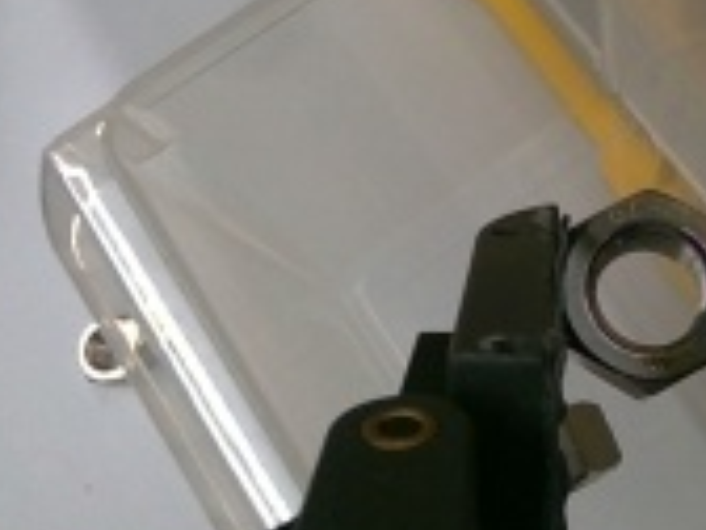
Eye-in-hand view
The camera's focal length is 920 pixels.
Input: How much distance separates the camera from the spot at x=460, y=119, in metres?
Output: 0.310 metres
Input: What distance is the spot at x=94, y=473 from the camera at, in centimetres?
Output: 31.2 centimetres
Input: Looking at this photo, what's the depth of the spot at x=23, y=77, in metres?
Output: 0.362 metres
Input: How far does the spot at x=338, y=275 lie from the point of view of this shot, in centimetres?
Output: 30.6 centimetres
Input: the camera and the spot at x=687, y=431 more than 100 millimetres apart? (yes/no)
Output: Yes
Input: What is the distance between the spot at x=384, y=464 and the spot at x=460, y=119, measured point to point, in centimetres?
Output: 25.3 centimetres
